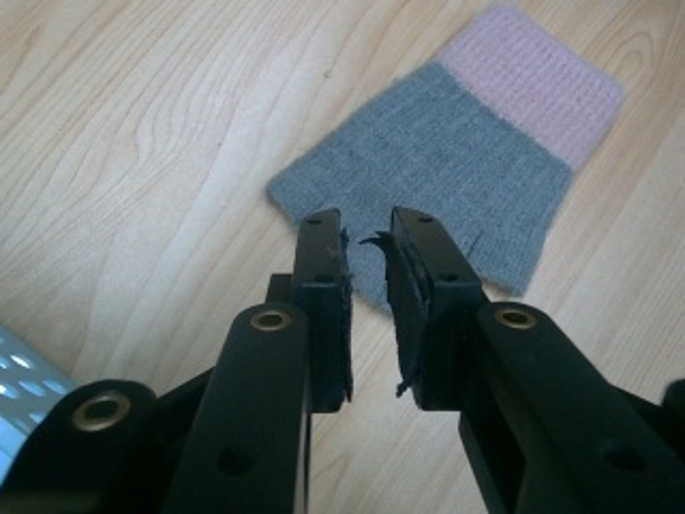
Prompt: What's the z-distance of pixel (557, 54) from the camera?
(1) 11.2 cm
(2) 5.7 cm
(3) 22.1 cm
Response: 3

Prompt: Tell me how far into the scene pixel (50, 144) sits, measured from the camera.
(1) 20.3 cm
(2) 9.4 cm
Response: 1

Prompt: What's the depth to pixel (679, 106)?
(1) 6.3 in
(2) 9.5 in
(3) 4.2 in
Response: 2

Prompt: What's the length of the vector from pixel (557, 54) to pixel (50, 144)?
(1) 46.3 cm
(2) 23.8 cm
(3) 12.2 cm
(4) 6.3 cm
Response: 2

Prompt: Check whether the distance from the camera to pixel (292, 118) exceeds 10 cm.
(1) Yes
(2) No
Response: 1

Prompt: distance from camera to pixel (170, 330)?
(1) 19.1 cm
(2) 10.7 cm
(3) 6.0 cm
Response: 1

